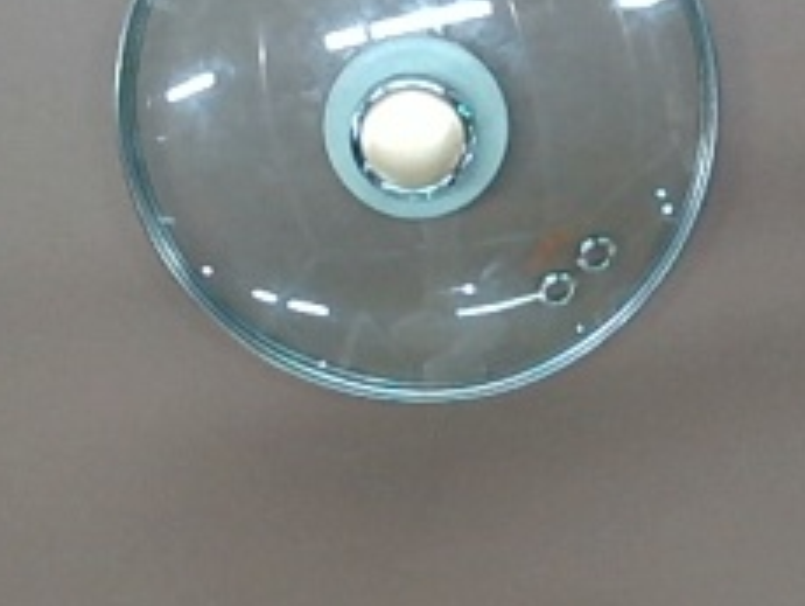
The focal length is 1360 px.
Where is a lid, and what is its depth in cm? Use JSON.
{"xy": [421, 92], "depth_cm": 50.5}
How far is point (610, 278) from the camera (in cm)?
55.6
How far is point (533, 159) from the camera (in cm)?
54.5
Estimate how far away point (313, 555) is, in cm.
58.9
